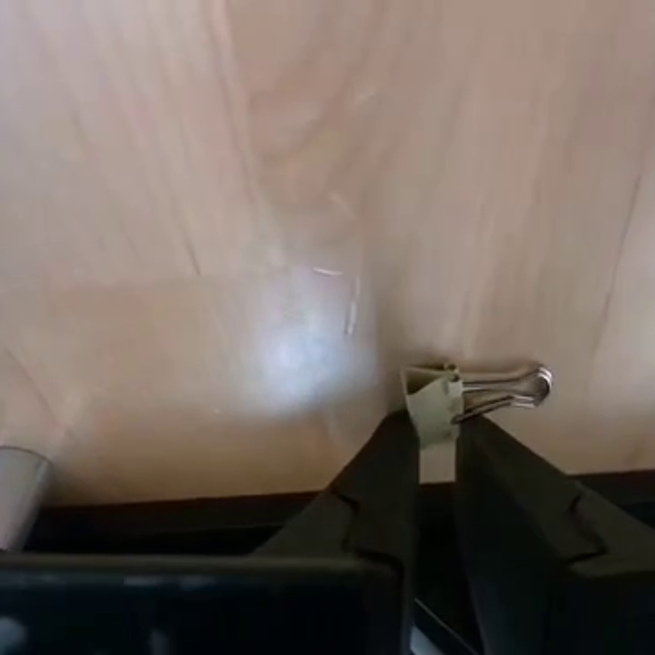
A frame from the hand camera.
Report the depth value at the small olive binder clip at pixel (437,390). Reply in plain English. Roughly 9.7 cm from the viewpoint.
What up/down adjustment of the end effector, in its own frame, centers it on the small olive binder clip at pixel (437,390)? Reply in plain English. That's 1.4 cm up, gripper frame.
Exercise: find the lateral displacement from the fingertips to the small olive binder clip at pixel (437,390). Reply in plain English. Something like 0.2 cm to the right.
